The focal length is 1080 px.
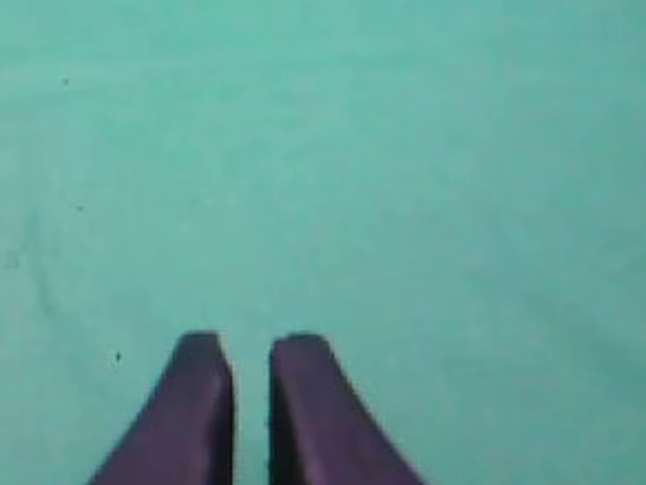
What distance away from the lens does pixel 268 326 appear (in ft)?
1.009

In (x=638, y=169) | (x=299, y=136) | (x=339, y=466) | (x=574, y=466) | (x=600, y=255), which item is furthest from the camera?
(x=299, y=136)

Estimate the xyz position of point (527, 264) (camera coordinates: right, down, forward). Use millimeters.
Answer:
(58, 6, 317)

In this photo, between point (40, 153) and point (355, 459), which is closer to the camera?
point (355, 459)

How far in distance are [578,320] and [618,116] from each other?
87mm

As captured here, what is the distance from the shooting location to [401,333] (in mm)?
303

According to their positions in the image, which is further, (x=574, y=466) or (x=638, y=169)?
(x=638, y=169)

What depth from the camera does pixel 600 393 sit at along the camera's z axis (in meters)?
0.286

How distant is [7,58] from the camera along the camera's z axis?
0.410 meters

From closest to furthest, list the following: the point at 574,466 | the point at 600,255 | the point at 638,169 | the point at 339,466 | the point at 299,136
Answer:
the point at 339,466, the point at 574,466, the point at 600,255, the point at 638,169, the point at 299,136

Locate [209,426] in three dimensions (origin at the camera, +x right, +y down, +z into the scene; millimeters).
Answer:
(-10, 15, 95)

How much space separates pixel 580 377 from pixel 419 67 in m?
0.138

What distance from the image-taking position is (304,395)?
0.101 meters

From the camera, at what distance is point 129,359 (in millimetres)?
303

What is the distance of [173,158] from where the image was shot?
1.183 feet

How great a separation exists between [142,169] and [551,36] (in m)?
0.154

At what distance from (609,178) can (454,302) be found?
68 mm

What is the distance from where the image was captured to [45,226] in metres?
0.342

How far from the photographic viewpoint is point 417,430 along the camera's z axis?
282 mm

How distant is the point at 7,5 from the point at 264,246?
0.607 ft

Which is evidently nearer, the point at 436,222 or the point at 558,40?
the point at 436,222

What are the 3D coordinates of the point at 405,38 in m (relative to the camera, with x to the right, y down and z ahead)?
(0.031, -0.075, 0.397)

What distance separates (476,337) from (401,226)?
4.6cm
